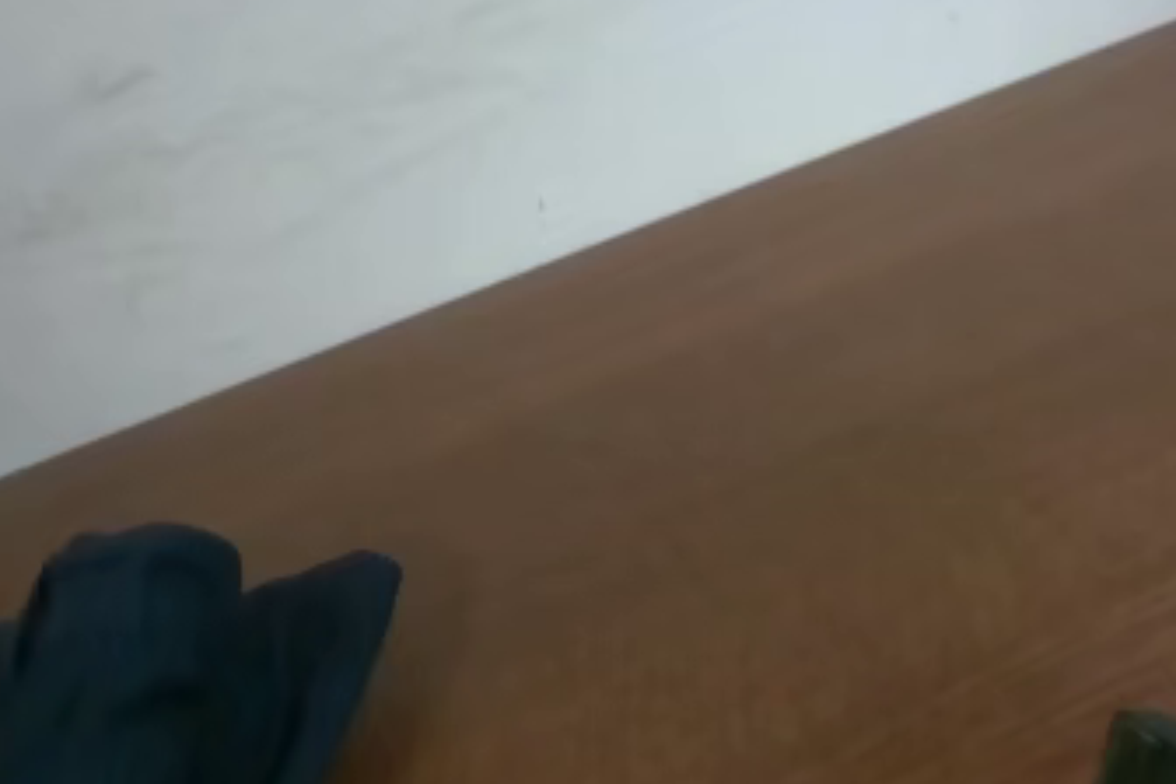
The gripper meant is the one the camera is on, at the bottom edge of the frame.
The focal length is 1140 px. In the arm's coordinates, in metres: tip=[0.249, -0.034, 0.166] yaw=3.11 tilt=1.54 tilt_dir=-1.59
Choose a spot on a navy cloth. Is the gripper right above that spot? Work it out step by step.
Navy cloth: at (162, 701)
Where the gripper would land: below the image
Error right in the image ≈ -0.132 m
Error up in the image ≈ 0.145 m
Image right, in the arm's axes = (cos(yaw), sin(yaw)) = (cos(3.11), sin(3.11)) = (-1.000, 0.032)
Image up, in the arm's axes = (-sin(yaw), cos(yaw)) = (-0.032, -1.000)
Move = error right · image right + error up · image up = -0.132 · (-1.000, 0.032) + 0.145 · (-0.032, -1.000) = (0.127, -0.149) m
Target = tip + move = (0.249, -0.034) + (0.127, -0.149) = (0.376, -0.183) m
Distance to move = √(0.127² + (-0.149)²) = 0.196 m
Lined up (within 0.02 m)? 0.196 ≥ 0.02, so no
